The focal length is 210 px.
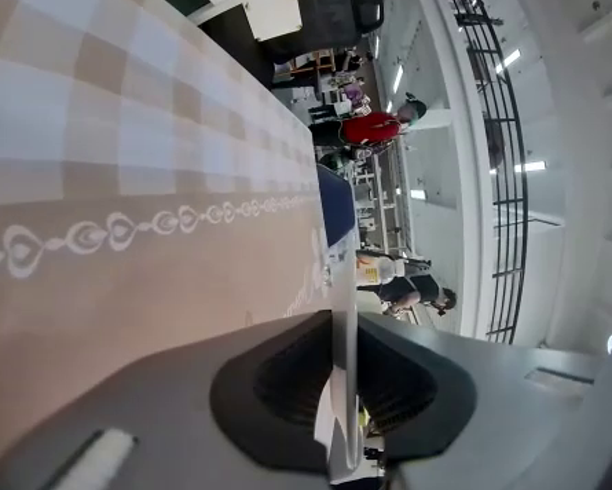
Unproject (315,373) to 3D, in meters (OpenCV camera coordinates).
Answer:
(0.003, 0.064, 0.097)

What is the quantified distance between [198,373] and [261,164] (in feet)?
0.77

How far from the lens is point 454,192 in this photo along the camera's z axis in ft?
8.69

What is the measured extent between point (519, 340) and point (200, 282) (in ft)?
18.20

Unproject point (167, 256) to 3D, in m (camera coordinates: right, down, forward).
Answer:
(-0.086, 0.009, 0.122)

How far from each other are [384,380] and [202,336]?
124mm

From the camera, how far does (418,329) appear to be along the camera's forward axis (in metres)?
0.08

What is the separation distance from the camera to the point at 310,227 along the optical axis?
43.7 centimetres

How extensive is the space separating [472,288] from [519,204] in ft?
5.40

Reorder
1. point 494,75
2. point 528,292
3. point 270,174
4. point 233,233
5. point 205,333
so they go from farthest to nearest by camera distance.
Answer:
point 528,292, point 494,75, point 270,174, point 233,233, point 205,333

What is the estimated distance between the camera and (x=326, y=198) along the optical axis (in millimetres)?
1001

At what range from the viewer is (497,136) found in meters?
2.14

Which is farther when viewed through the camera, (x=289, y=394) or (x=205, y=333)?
(x=205, y=333)

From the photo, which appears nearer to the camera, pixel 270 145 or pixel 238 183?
pixel 238 183

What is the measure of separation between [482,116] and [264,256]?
3.48 meters

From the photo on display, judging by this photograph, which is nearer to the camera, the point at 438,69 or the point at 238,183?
the point at 238,183

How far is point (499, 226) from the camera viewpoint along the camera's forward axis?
2.52 metres

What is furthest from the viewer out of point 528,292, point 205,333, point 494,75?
point 528,292

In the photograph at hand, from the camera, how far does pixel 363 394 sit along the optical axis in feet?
0.30

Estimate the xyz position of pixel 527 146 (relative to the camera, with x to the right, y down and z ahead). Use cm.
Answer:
(356.0, -149.0, 197.8)

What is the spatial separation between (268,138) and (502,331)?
504.7 centimetres

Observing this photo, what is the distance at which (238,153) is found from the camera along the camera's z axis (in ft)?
0.65

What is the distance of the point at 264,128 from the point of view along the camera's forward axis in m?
0.26
